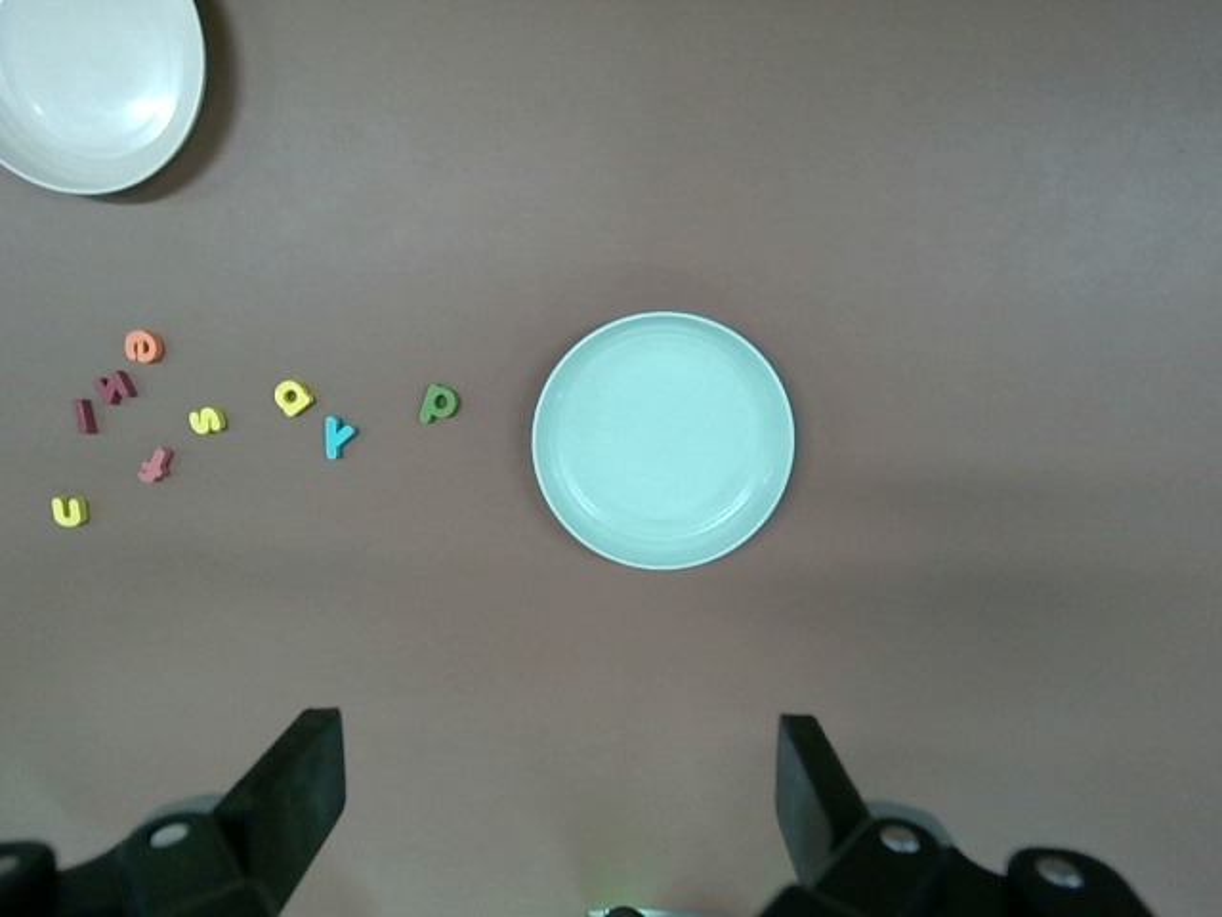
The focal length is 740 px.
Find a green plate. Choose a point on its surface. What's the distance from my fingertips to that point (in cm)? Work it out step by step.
Where the fingertips would meet: pixel (566, 730), depth ≈ 16.4 cm
Green plate: pixel (663, 419), depth ≈ 57.8 cm
Ahead = object depth − fingertip depth = 57.8 − 16.4 = 41.4 cm
Right of the fingertips ≈ 4.8 cm
Down from the fingertips ≈ -9.3 cm
Total distance = √(ahead² + right² + down²) = √(41.4² + 4.8² + (-9.3)²) = 42.7 cm
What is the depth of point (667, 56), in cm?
52.4
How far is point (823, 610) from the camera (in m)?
0.61
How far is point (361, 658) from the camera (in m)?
0.64
